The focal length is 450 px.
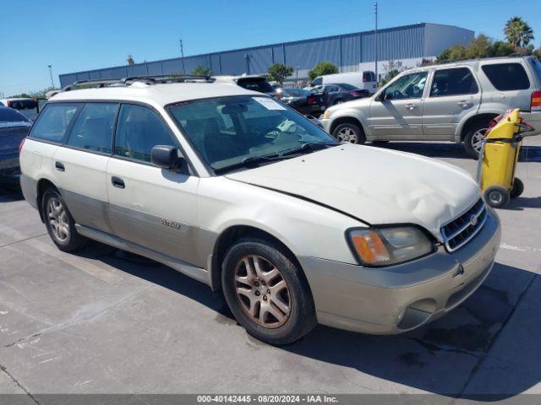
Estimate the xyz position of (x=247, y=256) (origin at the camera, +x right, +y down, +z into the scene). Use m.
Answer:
(-0.15, 0.36, 2.98)

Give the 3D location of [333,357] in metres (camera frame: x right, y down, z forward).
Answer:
(0.41, 1.01, 2.92)

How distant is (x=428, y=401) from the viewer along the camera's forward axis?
8.13ft

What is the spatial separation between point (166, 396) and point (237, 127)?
7.03ft

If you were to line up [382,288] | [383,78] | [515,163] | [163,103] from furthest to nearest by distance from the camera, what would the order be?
[383,78] → [515,163] → [163,103] → [382,288]

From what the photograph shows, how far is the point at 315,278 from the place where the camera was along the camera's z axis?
2.64 m

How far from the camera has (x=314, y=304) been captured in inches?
107

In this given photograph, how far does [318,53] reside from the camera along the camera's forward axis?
239 ft

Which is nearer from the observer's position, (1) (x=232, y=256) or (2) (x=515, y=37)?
(1) (x=232, y=256)

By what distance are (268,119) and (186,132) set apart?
879 mm

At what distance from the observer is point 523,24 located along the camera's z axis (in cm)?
6500

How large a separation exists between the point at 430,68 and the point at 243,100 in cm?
594

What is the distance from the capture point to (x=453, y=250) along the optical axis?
2.69m

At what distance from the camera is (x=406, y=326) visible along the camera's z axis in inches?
102

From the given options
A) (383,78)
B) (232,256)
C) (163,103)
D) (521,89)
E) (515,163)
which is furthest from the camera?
(383,78)

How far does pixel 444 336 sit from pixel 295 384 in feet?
3.64

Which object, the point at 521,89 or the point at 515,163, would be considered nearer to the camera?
the point at 515,163

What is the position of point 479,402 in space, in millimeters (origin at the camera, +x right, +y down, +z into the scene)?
(1138, 1092, 2439)

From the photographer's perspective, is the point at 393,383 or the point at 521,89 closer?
the point at 393,383

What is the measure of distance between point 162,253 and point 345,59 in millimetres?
71857

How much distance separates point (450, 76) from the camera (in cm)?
848

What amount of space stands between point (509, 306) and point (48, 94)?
5510 mm

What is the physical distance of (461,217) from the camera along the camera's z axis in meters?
2.92
